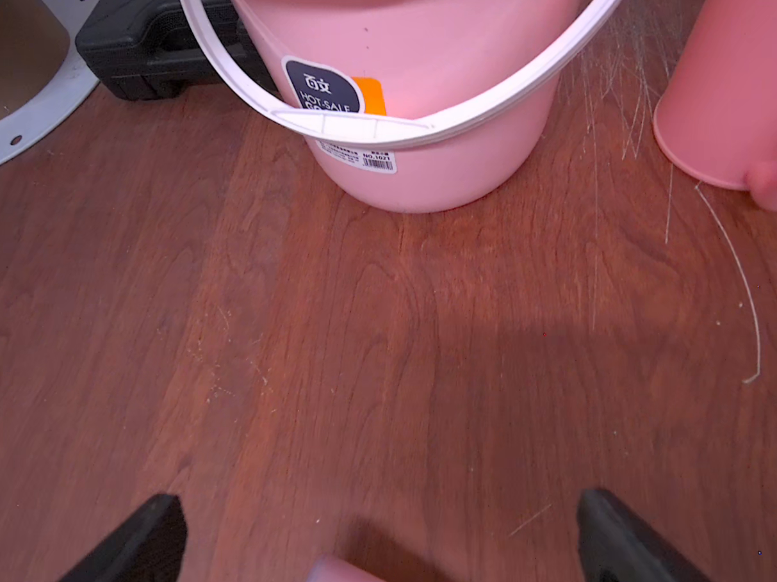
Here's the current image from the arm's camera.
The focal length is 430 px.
Q: Which way and how far, horizontally and vertically, to line the fingers up with the pink bucket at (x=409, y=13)?
A: Right 7 mm; up 97 mm.
Q: Would a 51 mm advance of the TCP along its approach vector fall short of the pink bucket?
A: Yes.
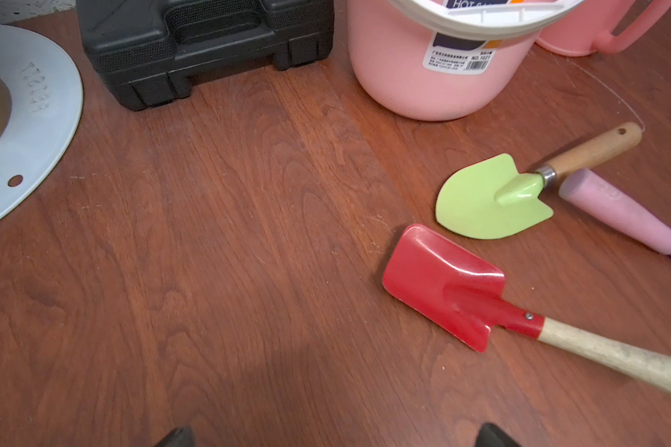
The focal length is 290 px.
Q: Which way and how far, horizontally and vertically, to line the fingers up with the green trowel at (x=490, y=204)?
A: Right 137 mm; up 16 mm.
Q: Would a 390 mm advance of the TCP along its approach vector fall short of the green trowel at (x=490, y=204)?
A: No.
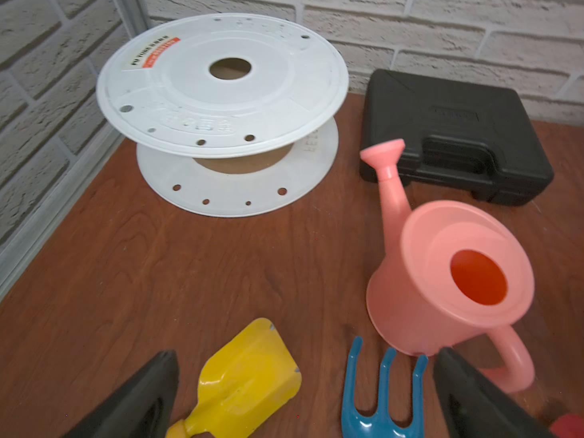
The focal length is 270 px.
Q: Which way and how far, horizontally and vertically, to line the fingers up with the yellow scoop?
A: Left 51 mm; down 150 mm.
Q: Would a 160 mm advance of the TCP along its approach vector fall short of the yellow scoop?
A: No.
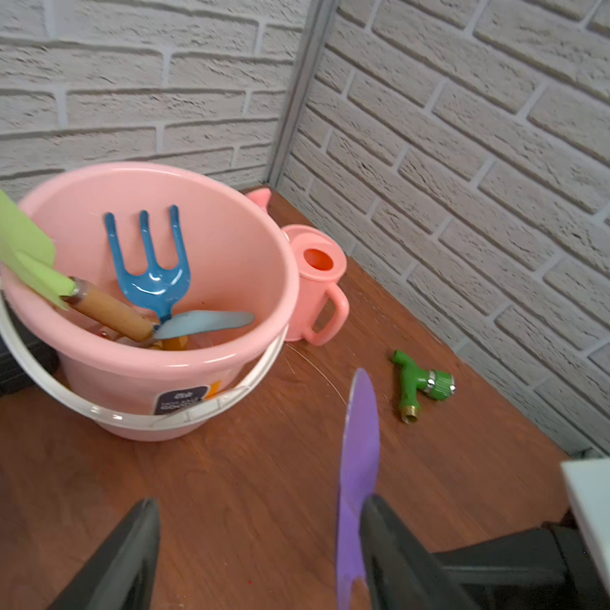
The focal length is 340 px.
Q: Would a 200 mm advance of the TCP along its approach vector fall short of the blue fork?
A: Yes.
